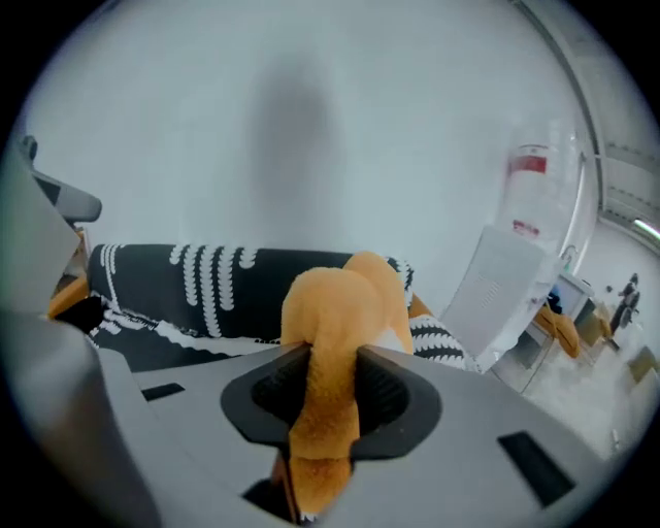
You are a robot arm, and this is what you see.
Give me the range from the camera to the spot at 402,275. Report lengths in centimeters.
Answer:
The depth is 48.4 cm.
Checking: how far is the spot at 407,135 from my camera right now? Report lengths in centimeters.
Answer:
34.4 cm.
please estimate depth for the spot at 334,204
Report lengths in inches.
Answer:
Maybe 16.7 in.
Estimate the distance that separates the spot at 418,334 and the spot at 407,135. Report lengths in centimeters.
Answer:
The distance is about 57.4 cm.
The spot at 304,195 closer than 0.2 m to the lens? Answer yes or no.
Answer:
No
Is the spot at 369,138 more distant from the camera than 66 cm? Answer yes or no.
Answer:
No
